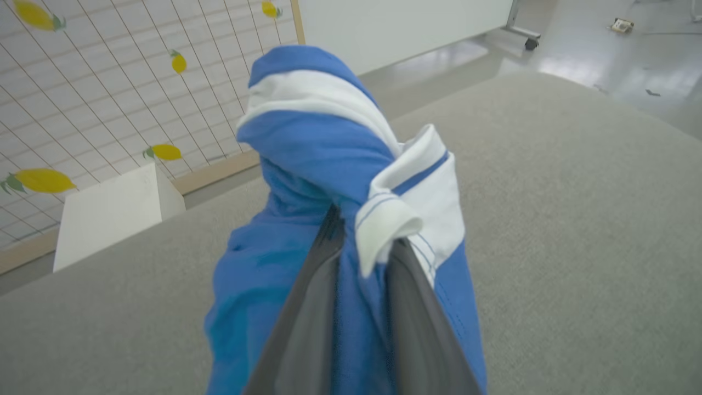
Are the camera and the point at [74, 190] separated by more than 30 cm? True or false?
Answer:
True.
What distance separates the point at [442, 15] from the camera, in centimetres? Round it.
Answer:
Looks like 108 cm.
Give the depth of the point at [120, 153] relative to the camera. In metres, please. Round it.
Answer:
That's 0.64 m.
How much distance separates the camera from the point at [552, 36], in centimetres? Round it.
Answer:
Maybe 138 cm.
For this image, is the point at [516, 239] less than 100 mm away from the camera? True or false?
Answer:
False.
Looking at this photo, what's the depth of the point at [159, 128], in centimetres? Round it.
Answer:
About 65 cm from the camera.
